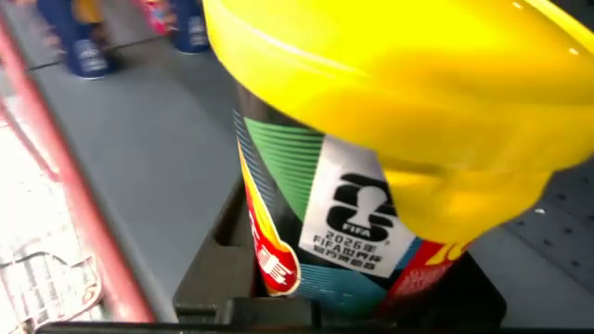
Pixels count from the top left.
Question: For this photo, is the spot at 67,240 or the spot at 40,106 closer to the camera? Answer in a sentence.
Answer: Between the spot at 67,240 and the spot at 40,106, the one that comes first in depth is the spot at 40,106.

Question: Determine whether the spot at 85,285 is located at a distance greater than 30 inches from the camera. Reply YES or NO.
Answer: YES

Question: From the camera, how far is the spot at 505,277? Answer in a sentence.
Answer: The depth of the spot at 505,277 is 10.6 inches.

